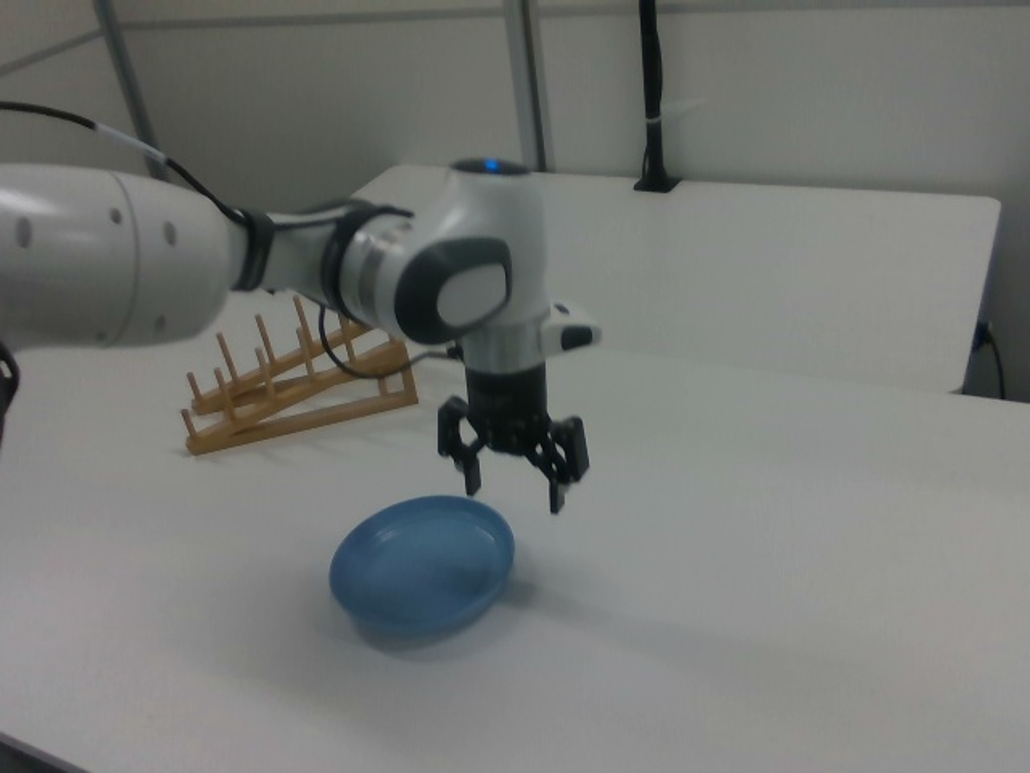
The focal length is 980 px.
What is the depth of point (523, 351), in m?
0.85
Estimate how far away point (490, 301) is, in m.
0.78
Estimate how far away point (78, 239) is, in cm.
54.1
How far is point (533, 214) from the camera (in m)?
0.81
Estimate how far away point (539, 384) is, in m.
0.89
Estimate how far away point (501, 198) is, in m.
0.78
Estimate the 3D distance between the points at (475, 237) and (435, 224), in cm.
3.4
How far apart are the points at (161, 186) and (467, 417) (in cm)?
40.7
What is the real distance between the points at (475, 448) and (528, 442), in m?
0.06
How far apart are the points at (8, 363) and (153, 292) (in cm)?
9.1
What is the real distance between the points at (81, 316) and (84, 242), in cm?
4.3
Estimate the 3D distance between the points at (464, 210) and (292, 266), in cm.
14.8
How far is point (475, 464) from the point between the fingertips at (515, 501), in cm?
5.5
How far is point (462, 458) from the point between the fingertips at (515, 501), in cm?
7.0
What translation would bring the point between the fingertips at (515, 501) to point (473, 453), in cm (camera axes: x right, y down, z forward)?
-4.0, -5.0, -3.1
